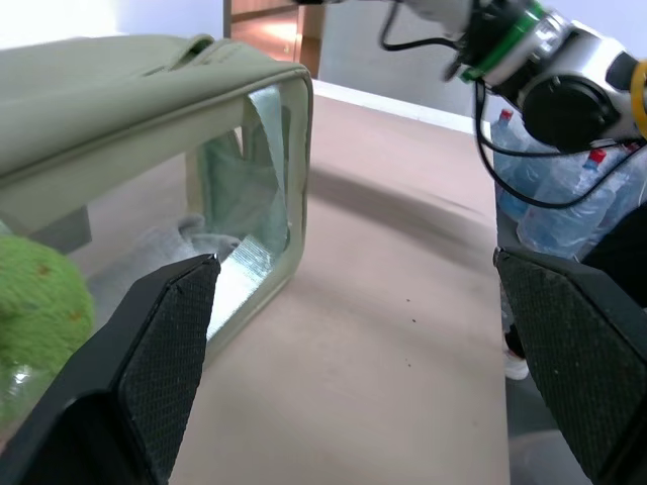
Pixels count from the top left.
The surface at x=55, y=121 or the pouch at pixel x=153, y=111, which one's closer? The surface at x=55, y=121
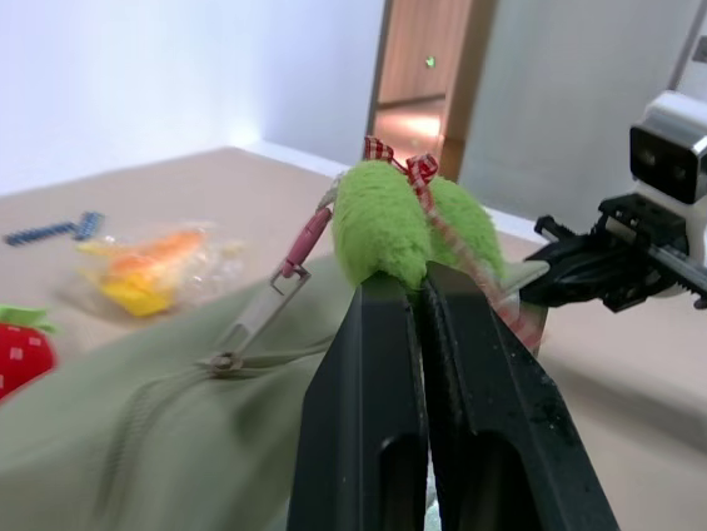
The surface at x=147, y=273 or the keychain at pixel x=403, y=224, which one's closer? The keychain at pixel x=403, y=224
